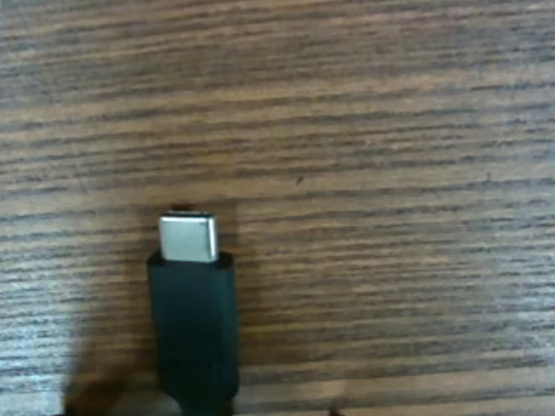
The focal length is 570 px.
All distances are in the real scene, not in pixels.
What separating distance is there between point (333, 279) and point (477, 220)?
0.071 ft

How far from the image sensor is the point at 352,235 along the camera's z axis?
8.3 cm

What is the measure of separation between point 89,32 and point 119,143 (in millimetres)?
15

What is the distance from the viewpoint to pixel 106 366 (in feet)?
0.289

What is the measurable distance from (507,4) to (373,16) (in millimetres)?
16

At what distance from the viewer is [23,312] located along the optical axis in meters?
0.084

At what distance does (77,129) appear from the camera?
0.247 feet

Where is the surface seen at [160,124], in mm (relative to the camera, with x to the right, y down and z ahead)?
(-16, -11, 76)

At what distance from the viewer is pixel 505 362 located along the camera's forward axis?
92 millimetres

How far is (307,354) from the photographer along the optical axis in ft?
0.294

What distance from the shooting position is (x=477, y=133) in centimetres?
8.0

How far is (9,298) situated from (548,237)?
0.081m

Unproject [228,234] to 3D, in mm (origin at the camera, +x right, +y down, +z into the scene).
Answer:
(-7, 4, 82)

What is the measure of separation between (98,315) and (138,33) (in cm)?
4.3

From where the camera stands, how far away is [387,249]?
0.085 m

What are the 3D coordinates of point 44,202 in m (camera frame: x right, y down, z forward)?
(-0.034, -0.001, 0.078)

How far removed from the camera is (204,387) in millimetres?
86
